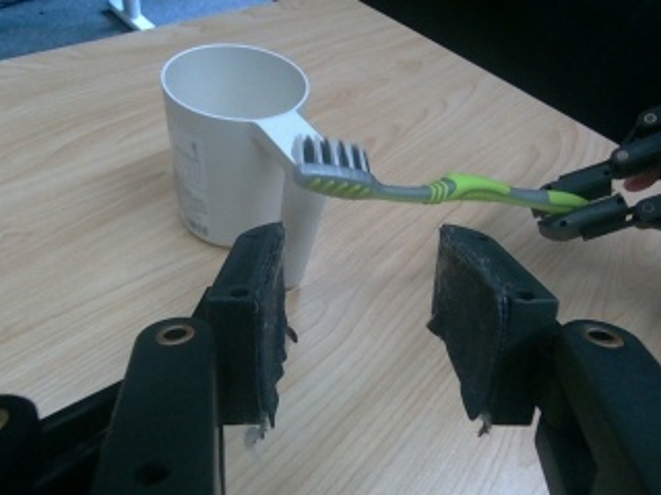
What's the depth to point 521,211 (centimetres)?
36.4 cm, roughly.

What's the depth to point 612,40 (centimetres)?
102.4 cm, roughly.

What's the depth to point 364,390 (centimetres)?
23.7 cm, roughly.

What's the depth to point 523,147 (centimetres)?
43.0 cm, roughly.

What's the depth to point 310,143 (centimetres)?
14.9 cm, roughly.

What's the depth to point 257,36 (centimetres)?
47.4 cm, roughly.

